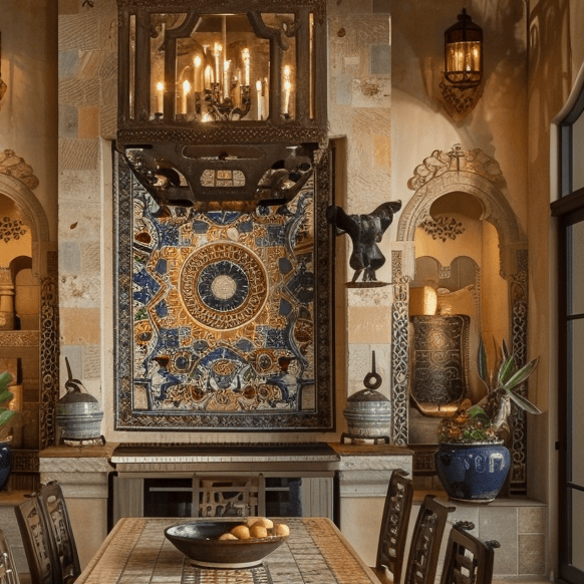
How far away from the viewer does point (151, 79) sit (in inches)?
123

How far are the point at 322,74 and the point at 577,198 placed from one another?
13.3ft

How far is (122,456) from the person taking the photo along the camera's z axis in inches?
267

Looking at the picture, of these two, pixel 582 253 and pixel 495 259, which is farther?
pixel 495 259

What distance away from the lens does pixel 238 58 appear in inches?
125

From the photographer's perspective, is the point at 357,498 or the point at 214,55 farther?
the point at 357,498

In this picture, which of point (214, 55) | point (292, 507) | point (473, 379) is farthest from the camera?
point (473, 379)

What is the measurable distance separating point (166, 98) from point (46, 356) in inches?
190

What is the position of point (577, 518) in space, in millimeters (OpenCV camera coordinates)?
(1903, 1514, 6836)

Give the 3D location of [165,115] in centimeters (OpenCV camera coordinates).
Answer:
(-38, -53, 307)

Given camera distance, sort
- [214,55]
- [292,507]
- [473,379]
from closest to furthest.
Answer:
[214,55], [292,507], [473,379]

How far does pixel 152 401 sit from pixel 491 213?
291cm

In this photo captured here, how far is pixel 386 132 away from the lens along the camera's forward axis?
7.52 meters

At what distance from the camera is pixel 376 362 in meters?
7.35

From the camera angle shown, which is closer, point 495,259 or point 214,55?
point 214,55

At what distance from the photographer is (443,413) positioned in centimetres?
830

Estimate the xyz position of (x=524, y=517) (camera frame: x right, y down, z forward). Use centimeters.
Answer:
(161, 157, 710)

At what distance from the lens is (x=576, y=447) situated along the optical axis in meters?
6.92

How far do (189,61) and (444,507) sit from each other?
1.81 metres

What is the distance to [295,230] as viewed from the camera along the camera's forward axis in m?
7.70

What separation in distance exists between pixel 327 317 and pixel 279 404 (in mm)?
748

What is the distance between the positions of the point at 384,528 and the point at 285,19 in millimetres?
2410

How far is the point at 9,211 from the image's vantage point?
8715 millimetres
